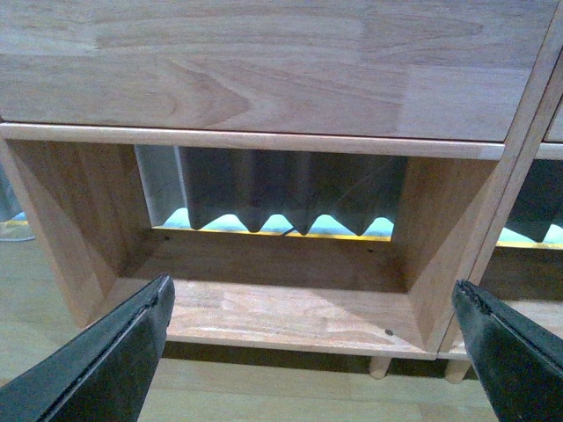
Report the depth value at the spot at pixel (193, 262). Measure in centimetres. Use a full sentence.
The distance from the camera to the spot at pixel (193, 262) is 74.9 cm.
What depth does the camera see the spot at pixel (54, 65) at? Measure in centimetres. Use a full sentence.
From where the picture was taken, the spot at pixel (54, 65) is about 35.2 cm away.
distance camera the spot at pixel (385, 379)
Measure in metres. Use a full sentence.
The range from the camera to the spot at pixel (385, 379) is 0.690 m.
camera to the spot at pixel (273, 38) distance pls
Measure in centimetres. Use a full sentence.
In camera coordinates, the spot at pixel (273, 38) has a depth of 31.9 cm.
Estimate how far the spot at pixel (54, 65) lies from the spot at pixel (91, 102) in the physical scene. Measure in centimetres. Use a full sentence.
distance from the spot at pixel (91, 102) to the spot at pixel (54, 65) is roughly 4.7 cm
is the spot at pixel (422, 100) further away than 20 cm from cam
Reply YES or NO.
YES.
